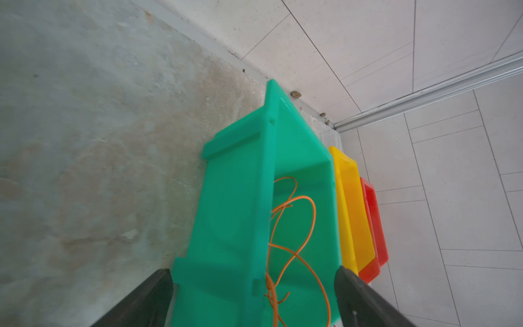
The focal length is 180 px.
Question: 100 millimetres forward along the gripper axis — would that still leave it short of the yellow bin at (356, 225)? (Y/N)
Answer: Y

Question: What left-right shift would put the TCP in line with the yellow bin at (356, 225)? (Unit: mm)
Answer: Something like 160 millimetres to the right.

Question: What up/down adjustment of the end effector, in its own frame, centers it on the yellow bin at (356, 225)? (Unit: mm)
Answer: Move the gripper 111 millimetres down.

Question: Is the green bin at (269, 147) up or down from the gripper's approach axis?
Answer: Go up.

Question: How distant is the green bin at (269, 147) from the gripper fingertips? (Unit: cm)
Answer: About 7 centimetres straight-line.

